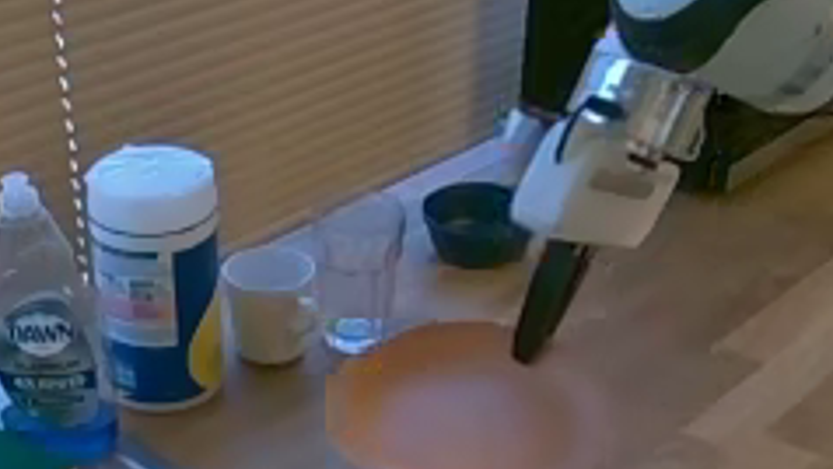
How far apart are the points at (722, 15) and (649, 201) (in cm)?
25.9
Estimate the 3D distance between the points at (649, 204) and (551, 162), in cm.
16.5
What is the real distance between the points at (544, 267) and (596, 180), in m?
0.088
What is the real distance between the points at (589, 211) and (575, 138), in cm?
6.4
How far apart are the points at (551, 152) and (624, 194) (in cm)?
10.4
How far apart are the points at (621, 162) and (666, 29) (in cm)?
15.7
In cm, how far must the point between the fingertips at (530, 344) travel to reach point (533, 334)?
1.4
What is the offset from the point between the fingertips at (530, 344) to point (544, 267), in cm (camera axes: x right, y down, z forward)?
0.5, -5.7, -2.6
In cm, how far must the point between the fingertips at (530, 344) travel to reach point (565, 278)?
6.3
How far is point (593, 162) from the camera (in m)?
0.939
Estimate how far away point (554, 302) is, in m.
1.027
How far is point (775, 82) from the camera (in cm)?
88.5
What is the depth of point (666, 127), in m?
0.970
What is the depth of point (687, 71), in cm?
87.3
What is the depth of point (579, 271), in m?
1.035
